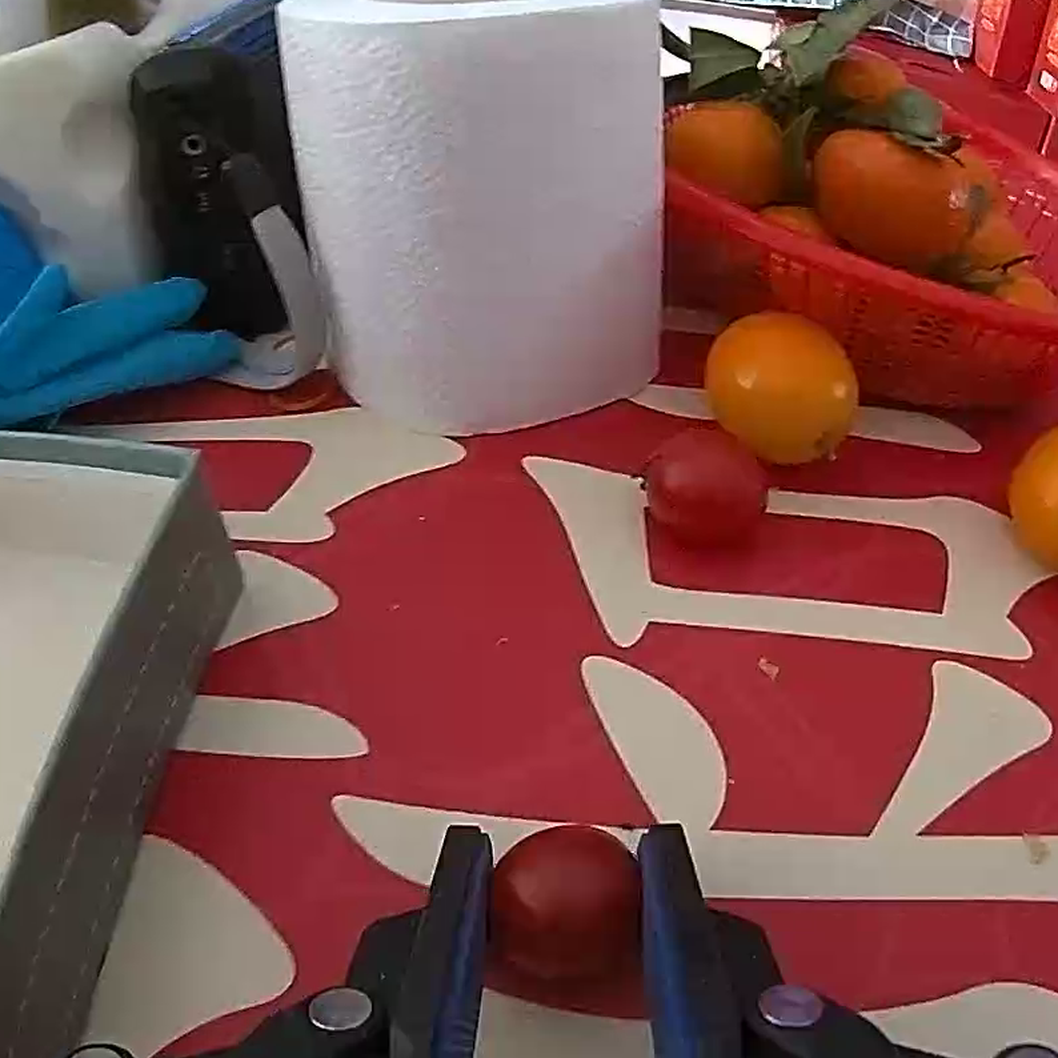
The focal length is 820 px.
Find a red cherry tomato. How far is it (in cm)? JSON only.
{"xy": [709, 485], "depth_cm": 15.7}
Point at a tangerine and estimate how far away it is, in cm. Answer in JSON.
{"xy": [782, 389], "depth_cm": 16.3}
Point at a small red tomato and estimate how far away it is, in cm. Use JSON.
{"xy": [568, 882], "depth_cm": 10.7}
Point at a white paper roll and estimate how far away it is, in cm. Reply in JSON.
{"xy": [472, 113], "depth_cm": 12.3}
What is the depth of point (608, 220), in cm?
15.3
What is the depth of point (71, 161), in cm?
15.5
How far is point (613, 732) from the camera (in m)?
0.145
